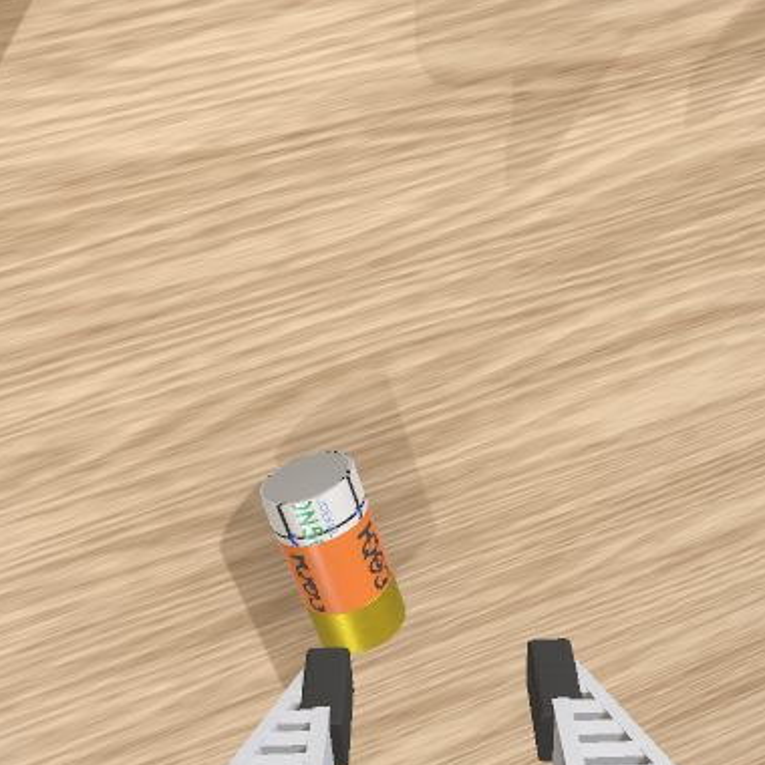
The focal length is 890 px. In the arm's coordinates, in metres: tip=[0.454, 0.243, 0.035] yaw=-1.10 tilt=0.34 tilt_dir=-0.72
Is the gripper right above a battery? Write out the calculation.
Battery: pixel (335, 550)
Going straight down, the gripper lands at: (342, 499)
Offset right in the image ~ -0.004 m
Offset up in the image ~ -0.014 m
Image right, in the arm's axes = (cos(yaw), sin(yaw)) = (cos(-1.10), sin(-1.10)) = (0.454, -0.891)
Image up, in the arm's axes = (-sin(yaw), cos(yaw)) = (0.891, 0.454)
Move = offset right * image right + offset up * image up = -0.004 * (0.454, -0.891) + (-0.014) * (0.891, 0.454) = (-0.014, -0.003) m
New position = tip + move = (0.454, 0.243) + (-0.014, -0.003) = (0.440, 0.240) m
Distance to move = sqrt((-0.014)**2 + (-0.003)**2) = 0.014 m
Lined up (within 0.02 m)? 0.014 < 0.02, so yes
